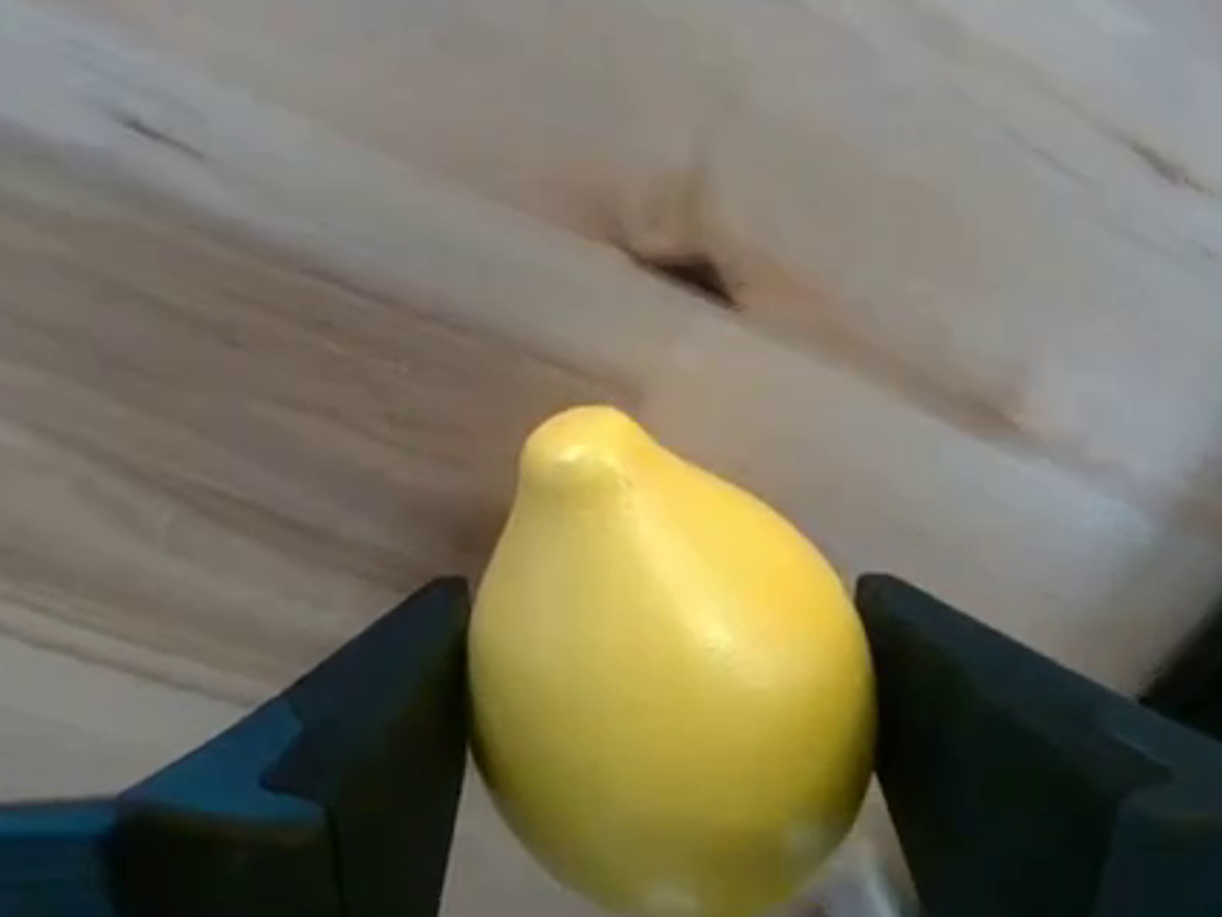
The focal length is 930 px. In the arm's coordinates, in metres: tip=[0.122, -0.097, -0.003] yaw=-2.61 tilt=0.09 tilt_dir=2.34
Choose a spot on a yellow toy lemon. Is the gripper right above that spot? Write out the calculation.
Yellow toy lemon: pixel (666, 641)
Going straight down, the gripper lands at: (665, 618)
Gap right in the picture ≈ -0.002 m
Gap up in the picture ≈ 0.013 m (as if seen from straight overhead; perspective puts the point's pixel below the landing spot)
Picture right, in the arm's axes = (cos(yaw), sin(yaw)) = (cos(-2.61), sin(-2.61)) = (-0.862, -0.507)
Picture up, in the arm's axes = (-sin(yaw), cos(yaw)) = (0.507, -0.862)
Move = gap right * picture right + gap up * picture up = -0.002 * (-0.862, -0.507) + 0.013 * (0.507, -0.862) = (0.008, -0.010) m
New position = tip + move = (0.122, -0.097) + (0.008, -0.010) = (0.130, -0.107) m
Length of the move = sqrt(0.008^2 + (-0.010)^2) = 0.013 m
Lined up (within 0.02 m)? 0.013 < 0.02, so yes
